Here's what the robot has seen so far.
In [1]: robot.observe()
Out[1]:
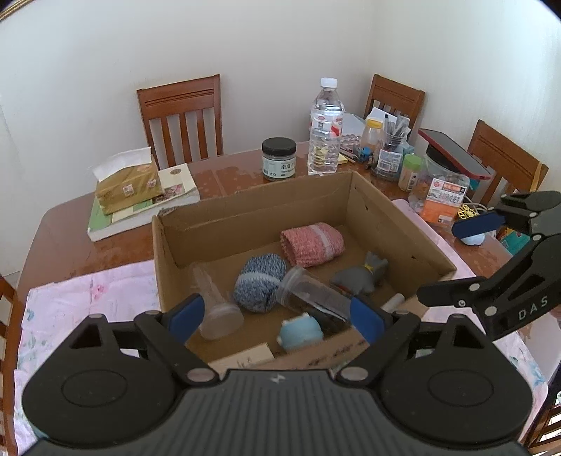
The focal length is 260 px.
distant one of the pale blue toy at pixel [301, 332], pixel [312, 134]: pixel [312, 134]
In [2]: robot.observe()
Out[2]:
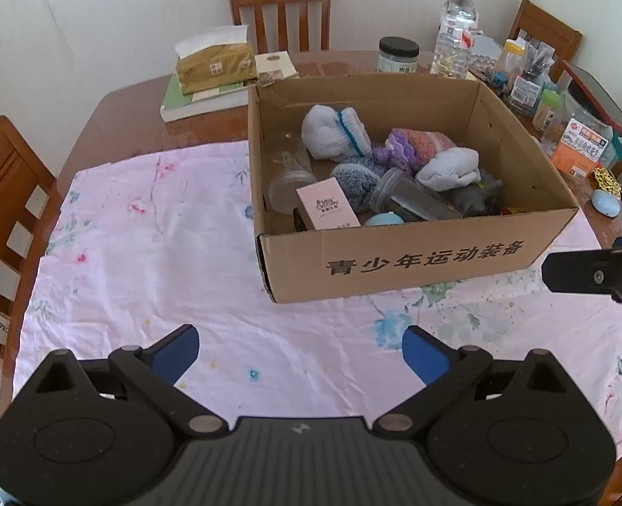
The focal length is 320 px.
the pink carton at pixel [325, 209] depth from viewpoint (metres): 0.273
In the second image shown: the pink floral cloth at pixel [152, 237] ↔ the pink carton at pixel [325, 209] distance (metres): 0.201
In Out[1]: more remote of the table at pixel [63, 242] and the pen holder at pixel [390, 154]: pen holder
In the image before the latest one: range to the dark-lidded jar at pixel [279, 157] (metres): 0.506
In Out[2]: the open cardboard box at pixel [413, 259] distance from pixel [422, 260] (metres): 0.009
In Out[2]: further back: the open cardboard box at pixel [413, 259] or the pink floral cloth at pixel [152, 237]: pink floral cloth
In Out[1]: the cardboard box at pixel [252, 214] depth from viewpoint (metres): 0.360
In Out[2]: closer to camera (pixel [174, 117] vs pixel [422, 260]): pixel [422, 260]
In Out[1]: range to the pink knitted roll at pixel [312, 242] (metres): 0.363
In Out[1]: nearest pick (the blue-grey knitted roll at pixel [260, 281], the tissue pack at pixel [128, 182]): blue-grey knitted roll
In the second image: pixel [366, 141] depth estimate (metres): 0.364
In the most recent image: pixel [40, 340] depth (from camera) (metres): 0.260
